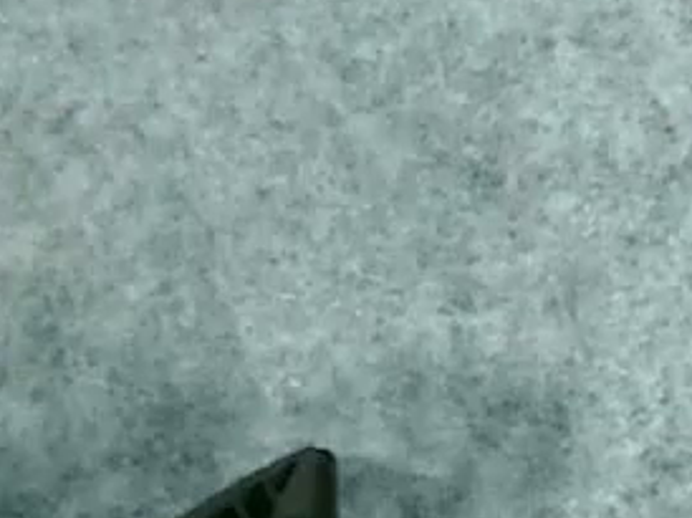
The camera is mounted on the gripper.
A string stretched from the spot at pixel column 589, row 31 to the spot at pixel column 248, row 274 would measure 6 centimeters.
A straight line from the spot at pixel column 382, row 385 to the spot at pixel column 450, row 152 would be 3 centimeters long.
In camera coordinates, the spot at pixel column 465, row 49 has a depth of 15 centimeters.
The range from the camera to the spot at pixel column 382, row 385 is 14 centimeters.
